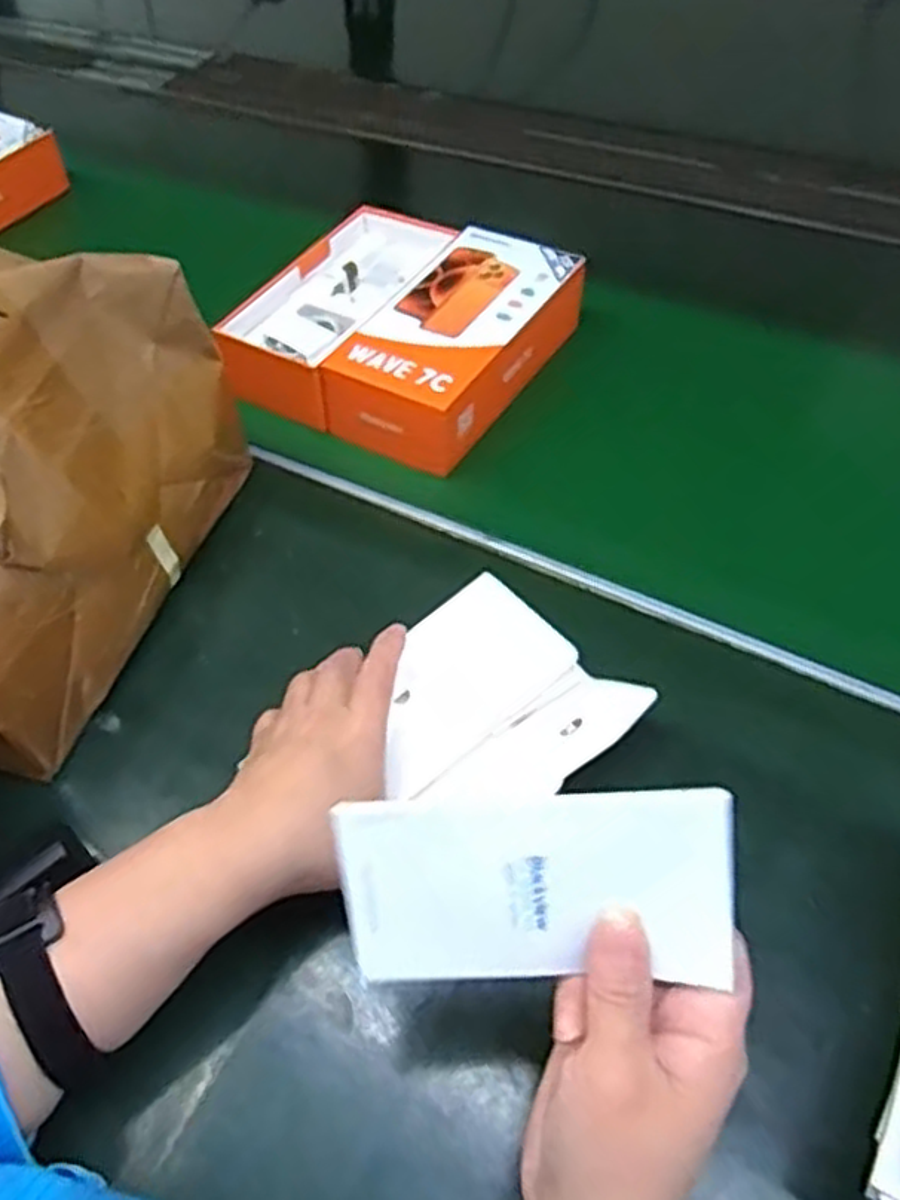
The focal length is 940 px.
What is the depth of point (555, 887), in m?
0.30
